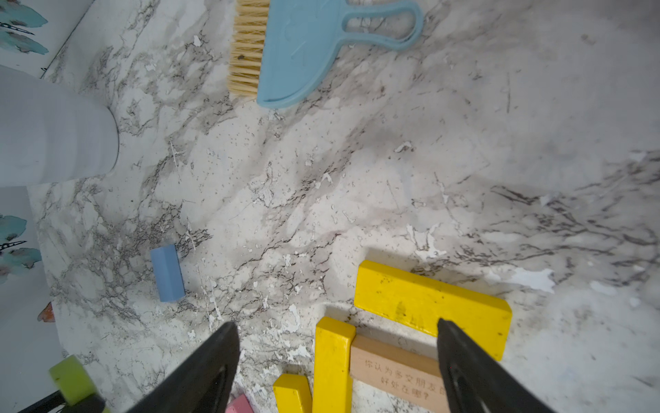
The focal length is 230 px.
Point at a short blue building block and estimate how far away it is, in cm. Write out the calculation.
Position in the image: (163, 255)
Edges: (155, 276), (180, 271)
Size in pixels = sqrt((180 - 155)^2 + (276 - 271)^2) = 25 px
Actual size ≈ 2.9 cm
Distance = focal length * actual size / size in pixels = 230 * 2.9 / 25 = 26.7 cm
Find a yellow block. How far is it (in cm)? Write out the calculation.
Position in the image: (409, 298)
Edges: (423, 331), (441, 282)
Size in pixels = sqrt((441 - 423)^2 + (331 - 282)^2) = 52 px
Actual size ≈ 3.3 cm
Distance = focal length * actual size / size in pixels = 230 * 3.3 / 52 = 14.6 cm
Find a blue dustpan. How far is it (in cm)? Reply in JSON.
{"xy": [308, 35], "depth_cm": 17.6}
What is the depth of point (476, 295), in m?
0.141
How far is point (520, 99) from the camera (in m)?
0.129
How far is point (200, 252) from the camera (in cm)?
26.1
